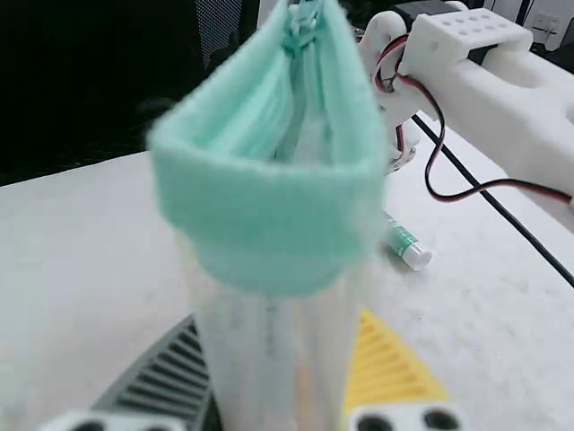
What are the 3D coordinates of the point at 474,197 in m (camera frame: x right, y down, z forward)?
(0.185, -0.018, 0.401)

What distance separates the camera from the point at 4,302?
0.301m

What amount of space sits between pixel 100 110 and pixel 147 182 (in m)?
0.220

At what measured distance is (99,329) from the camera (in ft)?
0.933

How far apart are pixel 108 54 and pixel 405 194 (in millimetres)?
414

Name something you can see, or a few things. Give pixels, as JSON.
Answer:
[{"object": "mint-green fabric pouch", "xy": [269, 216]}]

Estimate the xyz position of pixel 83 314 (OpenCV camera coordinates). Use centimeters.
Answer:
(-14.7, 7.1, 29.4)

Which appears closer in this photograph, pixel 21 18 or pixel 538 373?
pixel 538 373

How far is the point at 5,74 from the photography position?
48.7 cm

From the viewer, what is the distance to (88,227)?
364 millimetres

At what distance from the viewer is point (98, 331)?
28.2cm

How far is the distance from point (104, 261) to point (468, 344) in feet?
0.928

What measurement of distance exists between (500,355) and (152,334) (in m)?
0.234

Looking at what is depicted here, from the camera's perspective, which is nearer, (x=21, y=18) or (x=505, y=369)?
(x=505, y=369)

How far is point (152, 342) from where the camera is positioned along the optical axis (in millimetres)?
275

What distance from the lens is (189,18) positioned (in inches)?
22.24

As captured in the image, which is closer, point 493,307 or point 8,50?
point 493,307

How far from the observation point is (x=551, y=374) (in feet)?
0.846
